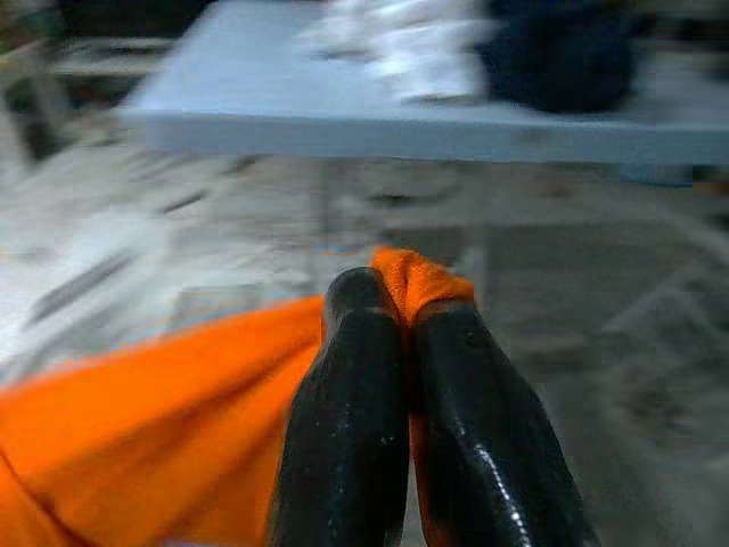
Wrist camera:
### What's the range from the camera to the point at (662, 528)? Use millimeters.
Roughly 830mm

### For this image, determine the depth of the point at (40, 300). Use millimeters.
Roughly 1167mm

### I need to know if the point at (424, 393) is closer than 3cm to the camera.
No

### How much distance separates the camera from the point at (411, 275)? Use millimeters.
Roughly 91mm

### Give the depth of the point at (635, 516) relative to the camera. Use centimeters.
Roughly 84.0cm

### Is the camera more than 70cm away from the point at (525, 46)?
No

